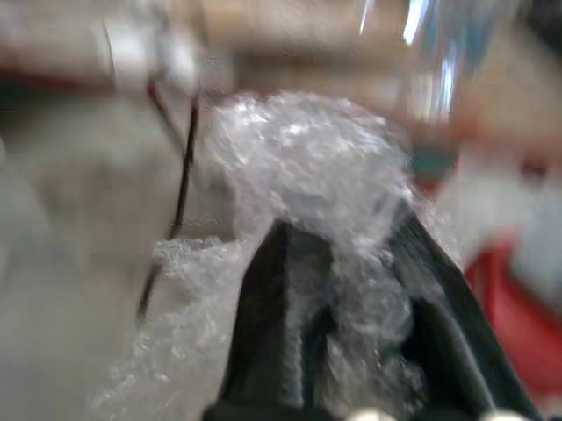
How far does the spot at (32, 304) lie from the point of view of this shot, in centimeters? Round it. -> Its depth is about 83 centimeters.
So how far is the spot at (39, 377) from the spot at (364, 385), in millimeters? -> ~972 millimeters
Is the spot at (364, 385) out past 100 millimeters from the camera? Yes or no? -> No
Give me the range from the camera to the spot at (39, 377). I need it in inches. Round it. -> Close to 31 inches.
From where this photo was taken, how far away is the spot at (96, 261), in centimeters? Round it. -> The spot at (96, 261) sits about 91 centimeters away.
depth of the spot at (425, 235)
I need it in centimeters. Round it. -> Depth: 6 centimeters.
